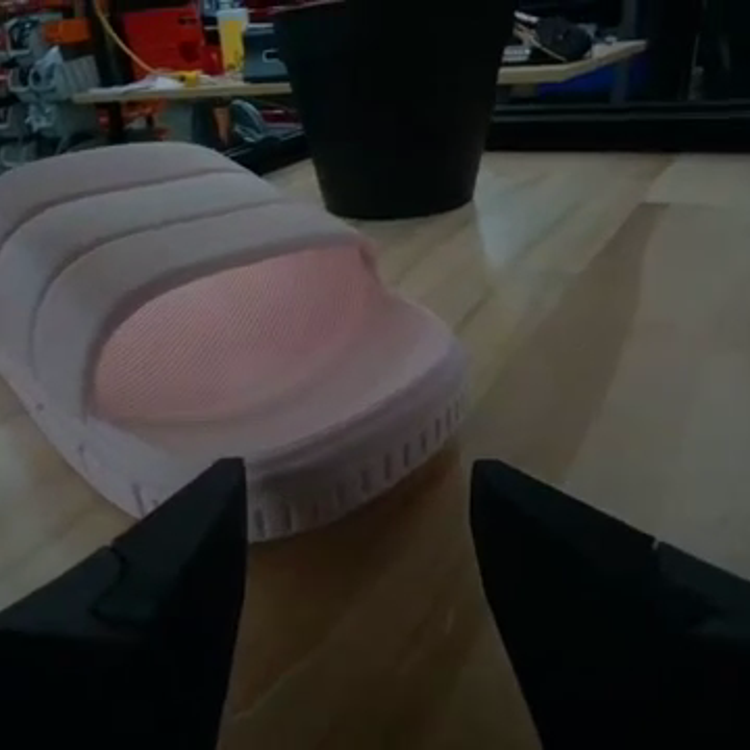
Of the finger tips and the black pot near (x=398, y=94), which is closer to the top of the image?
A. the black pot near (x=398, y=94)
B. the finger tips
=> A
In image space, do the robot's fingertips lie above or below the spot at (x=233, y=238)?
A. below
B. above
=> A
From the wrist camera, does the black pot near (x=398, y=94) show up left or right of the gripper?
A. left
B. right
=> B
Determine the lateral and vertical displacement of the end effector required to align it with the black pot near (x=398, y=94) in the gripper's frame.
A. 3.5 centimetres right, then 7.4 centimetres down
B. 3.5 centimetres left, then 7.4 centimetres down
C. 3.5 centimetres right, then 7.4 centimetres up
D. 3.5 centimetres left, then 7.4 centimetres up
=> C
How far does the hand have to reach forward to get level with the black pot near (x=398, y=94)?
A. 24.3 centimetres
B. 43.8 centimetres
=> A
